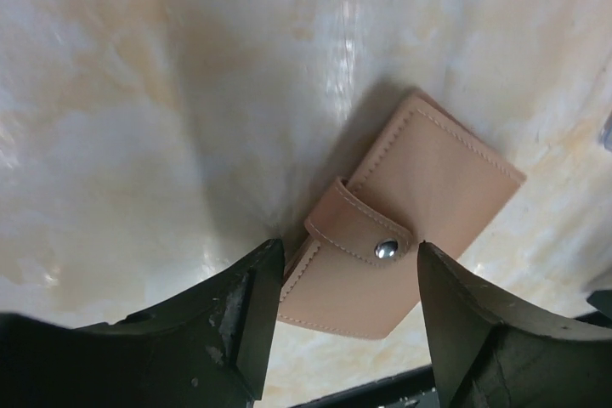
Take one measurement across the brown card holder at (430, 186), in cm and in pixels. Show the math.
True size: about 10.4 cm
Edges: (305, 327), (470, 133)
Size in the image = sqrt((470 - 305)^2 + (327 - 133)^2) = 255 px
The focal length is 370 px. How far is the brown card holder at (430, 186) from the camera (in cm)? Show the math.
Distance from the camera = focal length * true size / size in the image = 370 * 10.4 / 255 = 15.1 cm
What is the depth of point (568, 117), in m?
0.17
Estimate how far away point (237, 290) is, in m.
0.09
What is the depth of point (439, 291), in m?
0.11
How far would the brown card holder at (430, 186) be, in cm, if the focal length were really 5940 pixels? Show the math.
Distance from the camera = focal length * true size / size in the image = 5940 * 10.4 / 255 = 242.3 cm
